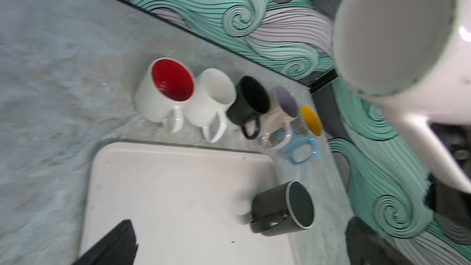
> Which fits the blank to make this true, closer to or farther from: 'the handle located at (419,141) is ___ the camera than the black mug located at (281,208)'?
Closer to
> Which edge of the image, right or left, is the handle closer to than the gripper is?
Right
